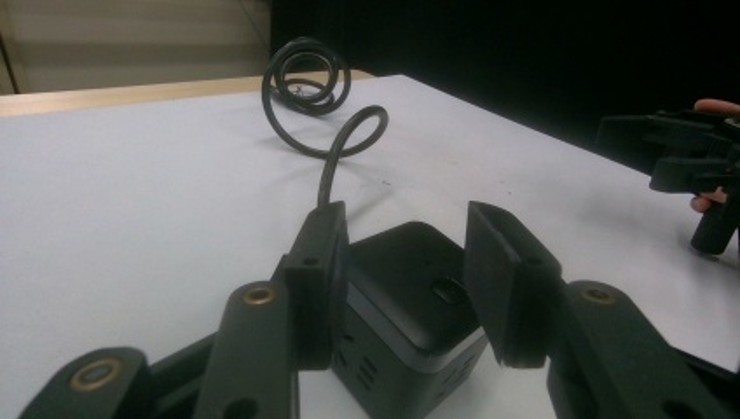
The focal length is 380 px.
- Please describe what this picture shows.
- The picture shows a black gripper around a dark power-outlet cube with a coiled cord on a white tabletop, with another black device partly visible at the right.
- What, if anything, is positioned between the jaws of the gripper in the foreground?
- A dark, box-shaped object with slots in its sides is positioned between the jaws.
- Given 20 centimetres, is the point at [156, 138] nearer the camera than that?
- no
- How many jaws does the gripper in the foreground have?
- The gripper in the foreground has two jaws.
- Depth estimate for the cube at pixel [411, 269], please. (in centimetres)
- 15.5 centimetres
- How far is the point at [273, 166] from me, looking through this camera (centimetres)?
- 31.2 centimetres
